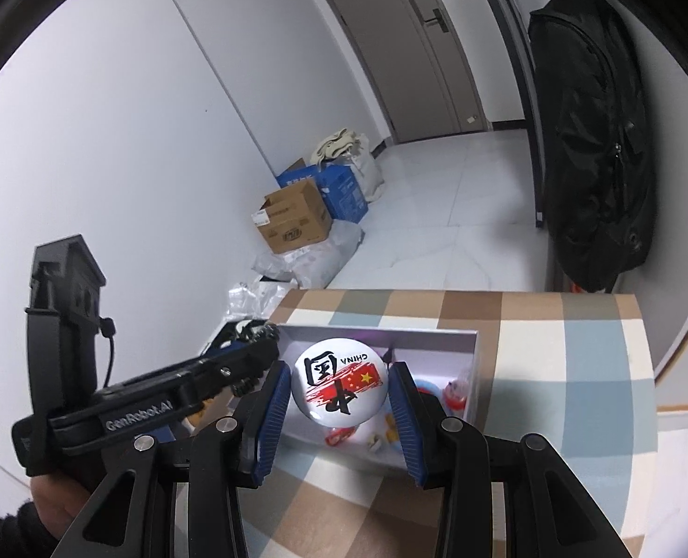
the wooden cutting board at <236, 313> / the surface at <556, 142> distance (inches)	wooden cutting board not found
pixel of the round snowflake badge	not in this picture
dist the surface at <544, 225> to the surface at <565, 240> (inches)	25.7
